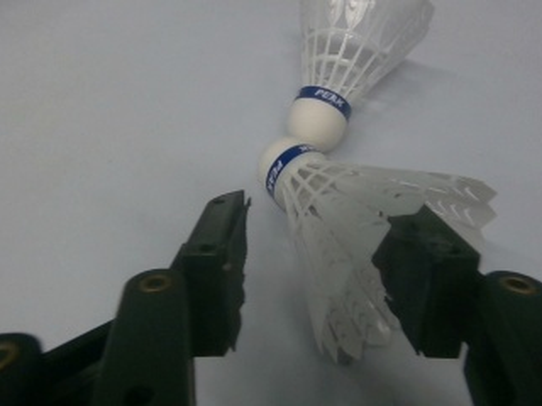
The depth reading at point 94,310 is 13.6 centimetres.
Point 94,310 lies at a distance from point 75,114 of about 10.9 centimetres.
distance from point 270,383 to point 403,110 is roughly 14.2 centimetres
